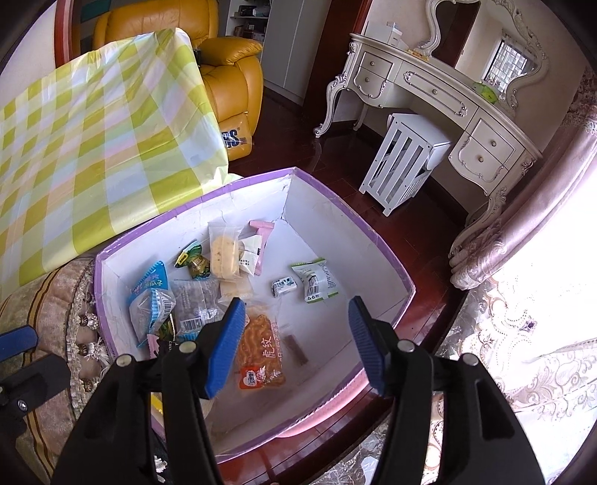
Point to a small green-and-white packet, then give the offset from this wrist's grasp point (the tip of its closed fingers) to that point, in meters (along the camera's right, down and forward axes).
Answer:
(315, 280), offset (0.024, 0.011, 0.188)

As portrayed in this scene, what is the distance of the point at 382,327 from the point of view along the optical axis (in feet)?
0.285

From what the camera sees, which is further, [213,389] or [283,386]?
[283,386]

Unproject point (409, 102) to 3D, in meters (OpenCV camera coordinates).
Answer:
(0.684, -0.882, 1.086)

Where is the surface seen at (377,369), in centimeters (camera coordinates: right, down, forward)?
(2.9, 4.5, 7.1)

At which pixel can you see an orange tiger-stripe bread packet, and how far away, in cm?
[261, 347], 24.0 cm

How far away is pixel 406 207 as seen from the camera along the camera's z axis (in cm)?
125.8

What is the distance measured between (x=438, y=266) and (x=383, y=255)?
1022 millimetres

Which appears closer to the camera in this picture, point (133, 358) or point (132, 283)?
point (133, 358)

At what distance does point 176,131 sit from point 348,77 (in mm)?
1235

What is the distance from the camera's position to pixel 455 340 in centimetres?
73.2

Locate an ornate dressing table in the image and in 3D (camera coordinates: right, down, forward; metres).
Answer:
(440, 93), at (0.671, -0.712, 0.743)

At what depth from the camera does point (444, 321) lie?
0.885 meters

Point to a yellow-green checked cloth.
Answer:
(93, 149)

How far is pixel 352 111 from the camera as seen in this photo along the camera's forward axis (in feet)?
4.932

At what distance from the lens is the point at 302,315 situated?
0.315 m

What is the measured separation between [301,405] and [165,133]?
38.1 cm

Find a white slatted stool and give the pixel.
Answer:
[407,160]

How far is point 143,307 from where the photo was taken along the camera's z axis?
20.9 cm

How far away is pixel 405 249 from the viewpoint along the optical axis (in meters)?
1.076

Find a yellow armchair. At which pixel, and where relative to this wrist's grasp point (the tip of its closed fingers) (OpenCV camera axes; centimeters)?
[224, 67], offset (-34.7, -87.9, 67.6)

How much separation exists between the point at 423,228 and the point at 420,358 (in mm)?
1330

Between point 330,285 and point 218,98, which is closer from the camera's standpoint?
point 330,285
